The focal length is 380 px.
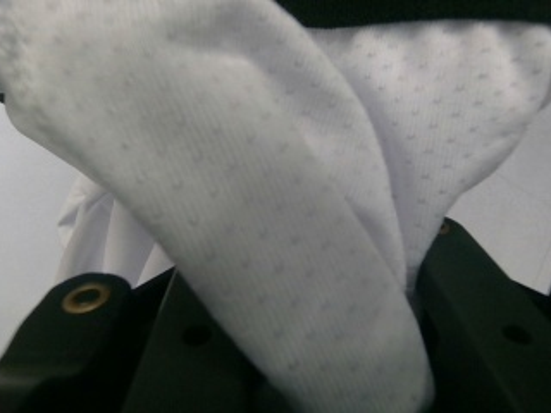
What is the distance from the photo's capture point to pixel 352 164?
66mm

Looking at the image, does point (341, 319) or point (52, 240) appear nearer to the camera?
point (341, 319)

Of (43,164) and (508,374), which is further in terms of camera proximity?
(43,164)

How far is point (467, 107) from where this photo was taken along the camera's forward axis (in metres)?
0.070

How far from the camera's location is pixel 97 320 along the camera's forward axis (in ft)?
0.207

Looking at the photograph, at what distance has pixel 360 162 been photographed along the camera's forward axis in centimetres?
6.6

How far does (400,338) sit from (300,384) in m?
0.018

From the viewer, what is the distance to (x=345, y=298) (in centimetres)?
5.9

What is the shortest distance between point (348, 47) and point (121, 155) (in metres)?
0.046

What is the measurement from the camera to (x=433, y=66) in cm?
7.0

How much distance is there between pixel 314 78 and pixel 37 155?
0.241 m

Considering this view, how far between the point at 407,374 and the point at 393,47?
59mm

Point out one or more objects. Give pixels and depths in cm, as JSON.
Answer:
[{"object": "dotted white cloth", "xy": [279, 214], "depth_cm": 5.8}]

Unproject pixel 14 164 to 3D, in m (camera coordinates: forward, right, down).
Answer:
(0.240, -0.167, -0.027)

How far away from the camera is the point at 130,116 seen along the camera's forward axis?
0.058m

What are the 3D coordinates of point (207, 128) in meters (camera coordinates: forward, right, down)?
(0.057, -0.010, -0.012)

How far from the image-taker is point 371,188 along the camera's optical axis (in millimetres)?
66

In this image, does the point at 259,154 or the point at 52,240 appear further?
the point at 52,240
